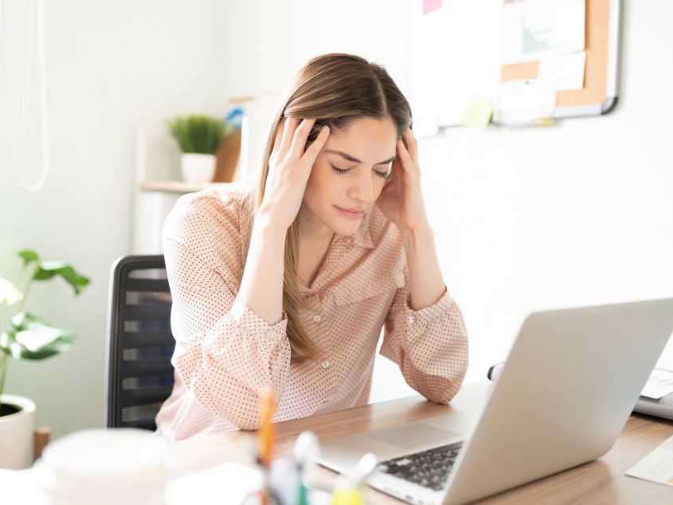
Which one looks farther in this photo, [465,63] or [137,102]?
[137,102]

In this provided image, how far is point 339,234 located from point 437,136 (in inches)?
27.4

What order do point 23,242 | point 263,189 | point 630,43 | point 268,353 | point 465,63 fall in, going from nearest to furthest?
point 268,353 → point 263,189 → point 630,43 → point 465,63 → point 23,242

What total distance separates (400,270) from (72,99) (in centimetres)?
149

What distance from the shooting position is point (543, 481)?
0.76m

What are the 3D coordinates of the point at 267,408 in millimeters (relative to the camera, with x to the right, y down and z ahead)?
(-42, 94, 419)

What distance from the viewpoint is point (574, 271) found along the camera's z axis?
1629 millimetres

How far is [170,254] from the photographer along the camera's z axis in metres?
1.18

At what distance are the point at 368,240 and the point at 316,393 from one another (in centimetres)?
34

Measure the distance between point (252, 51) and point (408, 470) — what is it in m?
2.10

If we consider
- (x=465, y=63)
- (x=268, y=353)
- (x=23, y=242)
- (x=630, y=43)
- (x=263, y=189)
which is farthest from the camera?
(x=23, y=242)

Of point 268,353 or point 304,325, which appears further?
point 304,325

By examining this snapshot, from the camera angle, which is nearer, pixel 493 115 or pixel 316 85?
pixel 316 85

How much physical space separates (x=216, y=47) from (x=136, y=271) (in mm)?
1587

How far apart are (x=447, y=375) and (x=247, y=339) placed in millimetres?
354

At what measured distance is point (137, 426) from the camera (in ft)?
4.47

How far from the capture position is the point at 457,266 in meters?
1.88

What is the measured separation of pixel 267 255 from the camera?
1104mm

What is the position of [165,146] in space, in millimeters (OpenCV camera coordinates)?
(-636, -395, 2594)

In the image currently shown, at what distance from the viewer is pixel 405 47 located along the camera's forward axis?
2004 millimetres

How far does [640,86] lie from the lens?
4.92ft

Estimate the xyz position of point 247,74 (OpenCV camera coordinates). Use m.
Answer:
(-0.33, -0.67, 2.60)

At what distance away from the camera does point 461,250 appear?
1870 millimetres
